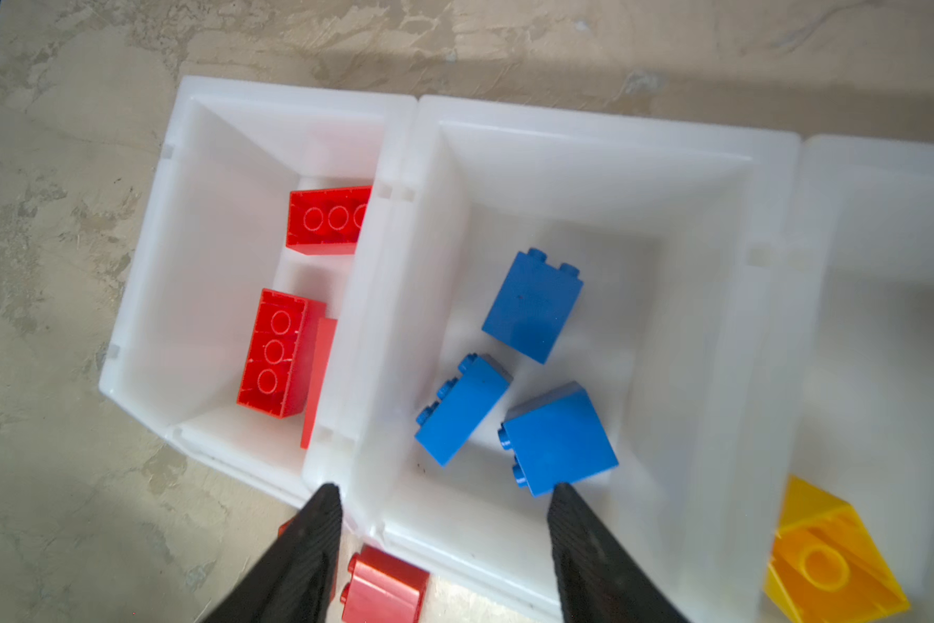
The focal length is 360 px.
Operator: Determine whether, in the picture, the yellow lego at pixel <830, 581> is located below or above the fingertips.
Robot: below
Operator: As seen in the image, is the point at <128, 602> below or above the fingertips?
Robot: below
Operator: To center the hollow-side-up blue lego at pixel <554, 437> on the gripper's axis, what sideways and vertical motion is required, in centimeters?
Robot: right 4.8 centimeters, down 2.8 centimeters
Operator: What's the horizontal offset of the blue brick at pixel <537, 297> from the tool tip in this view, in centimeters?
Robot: right 4.3 centimeters
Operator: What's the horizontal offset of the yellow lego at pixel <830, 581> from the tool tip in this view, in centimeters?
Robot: right 13.1 centimeters
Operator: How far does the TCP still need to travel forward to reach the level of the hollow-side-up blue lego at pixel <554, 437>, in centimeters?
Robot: 5.0 centimeters
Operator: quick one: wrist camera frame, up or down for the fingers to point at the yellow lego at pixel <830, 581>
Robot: down
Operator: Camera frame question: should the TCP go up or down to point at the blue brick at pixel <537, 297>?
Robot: up
